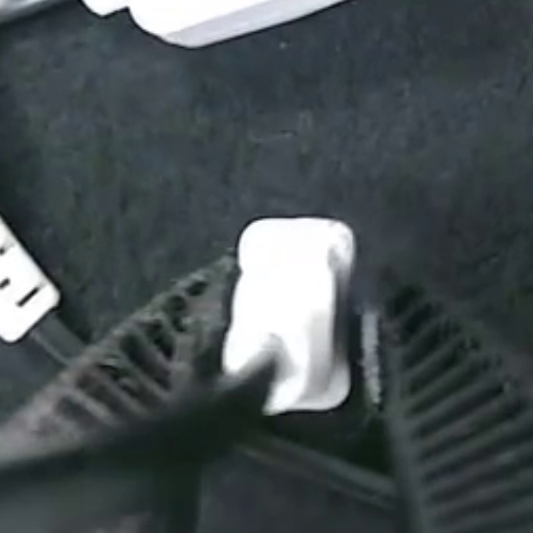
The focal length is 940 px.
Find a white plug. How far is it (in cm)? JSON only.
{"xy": [294, 305], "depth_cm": 12.3}
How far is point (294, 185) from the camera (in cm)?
13.9
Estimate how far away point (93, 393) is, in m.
0.11
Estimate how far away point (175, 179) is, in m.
0.14
